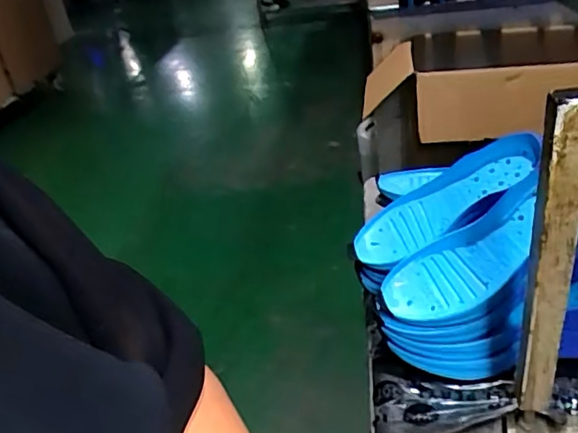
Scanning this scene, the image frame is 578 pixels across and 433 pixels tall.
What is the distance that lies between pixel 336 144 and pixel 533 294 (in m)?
2.359

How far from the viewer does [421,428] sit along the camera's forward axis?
52.1cm

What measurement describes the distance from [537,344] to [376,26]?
1351 millimetres

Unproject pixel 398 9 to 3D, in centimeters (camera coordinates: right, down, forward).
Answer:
(30.2, -57.2, 150.5)

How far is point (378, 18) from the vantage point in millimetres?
1565

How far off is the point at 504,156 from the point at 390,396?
0.315 meters

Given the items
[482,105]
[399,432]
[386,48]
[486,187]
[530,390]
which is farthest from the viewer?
[386,48]

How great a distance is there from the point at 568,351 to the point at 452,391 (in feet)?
0.427

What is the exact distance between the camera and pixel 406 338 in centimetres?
57.6

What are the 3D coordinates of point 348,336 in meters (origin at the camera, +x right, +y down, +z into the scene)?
(0.191, 0.383, 1.751)

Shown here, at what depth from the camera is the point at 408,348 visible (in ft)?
1.896

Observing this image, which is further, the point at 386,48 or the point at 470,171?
the point at 386,48

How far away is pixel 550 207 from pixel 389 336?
272 mm

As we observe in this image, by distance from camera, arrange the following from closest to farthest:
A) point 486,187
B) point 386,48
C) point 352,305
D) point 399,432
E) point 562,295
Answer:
point 562,295 < point 399,432 < point 486,187 < point 386,48 < point 352,305

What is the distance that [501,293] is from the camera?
541mm

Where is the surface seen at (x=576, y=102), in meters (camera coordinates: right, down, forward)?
(0.179, -0.071, 0.333)

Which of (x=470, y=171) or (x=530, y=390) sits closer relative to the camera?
(x=530, y=390)

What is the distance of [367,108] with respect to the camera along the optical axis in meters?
1.732

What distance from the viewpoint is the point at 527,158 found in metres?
0.638

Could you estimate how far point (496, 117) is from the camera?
1324 mm

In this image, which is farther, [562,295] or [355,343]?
[355,343]

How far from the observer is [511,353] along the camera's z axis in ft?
1.802

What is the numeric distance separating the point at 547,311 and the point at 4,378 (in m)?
0.375
